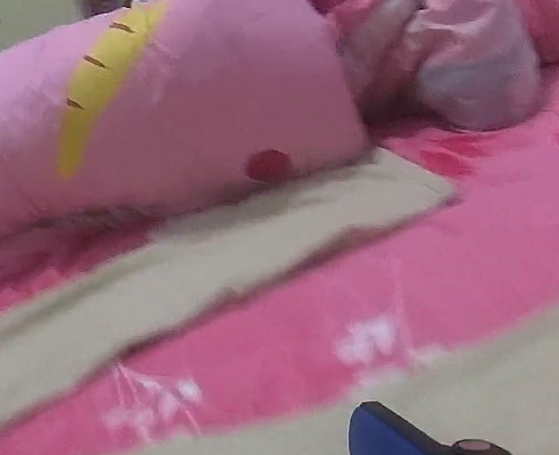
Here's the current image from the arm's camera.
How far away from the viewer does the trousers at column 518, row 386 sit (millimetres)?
About 243 mm.
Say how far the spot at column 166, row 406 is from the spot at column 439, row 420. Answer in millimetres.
About 159 mm.
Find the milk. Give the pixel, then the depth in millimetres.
Not in the image.
